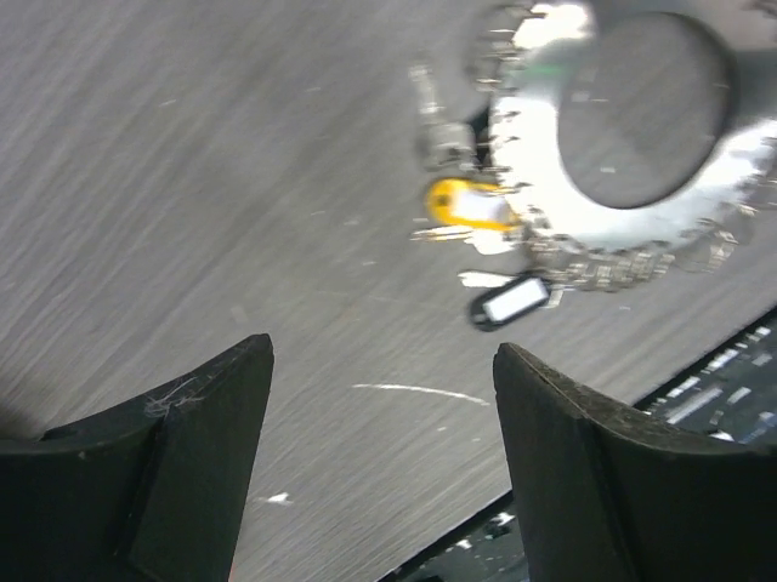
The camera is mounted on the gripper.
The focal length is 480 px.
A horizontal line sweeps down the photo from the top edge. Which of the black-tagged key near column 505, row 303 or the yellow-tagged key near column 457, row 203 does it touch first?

The yellow-tagged key.

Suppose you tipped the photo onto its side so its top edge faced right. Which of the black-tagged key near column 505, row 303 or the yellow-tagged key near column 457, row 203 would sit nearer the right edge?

The yellow-tagged key.

